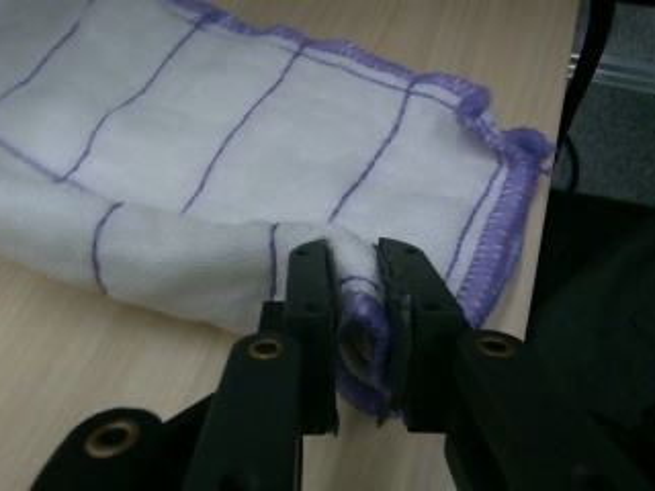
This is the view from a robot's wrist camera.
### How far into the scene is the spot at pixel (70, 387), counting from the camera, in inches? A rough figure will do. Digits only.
5

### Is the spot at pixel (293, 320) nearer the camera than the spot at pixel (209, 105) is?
yes

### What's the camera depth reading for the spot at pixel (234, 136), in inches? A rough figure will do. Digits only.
5

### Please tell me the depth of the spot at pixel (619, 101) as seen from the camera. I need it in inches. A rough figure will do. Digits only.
30

